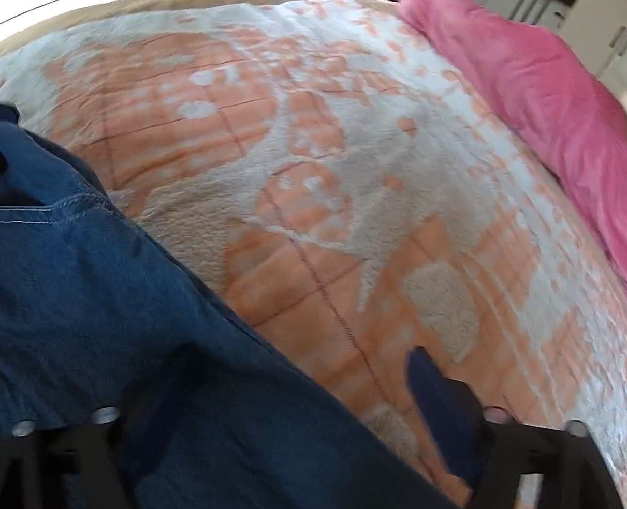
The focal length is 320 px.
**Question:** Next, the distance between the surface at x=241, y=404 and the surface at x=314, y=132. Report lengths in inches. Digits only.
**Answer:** 7.0

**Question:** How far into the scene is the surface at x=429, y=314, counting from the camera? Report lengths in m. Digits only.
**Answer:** 0.164

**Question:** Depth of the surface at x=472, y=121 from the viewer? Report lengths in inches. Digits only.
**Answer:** 11.8

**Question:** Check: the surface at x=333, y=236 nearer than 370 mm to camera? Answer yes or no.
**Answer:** yes

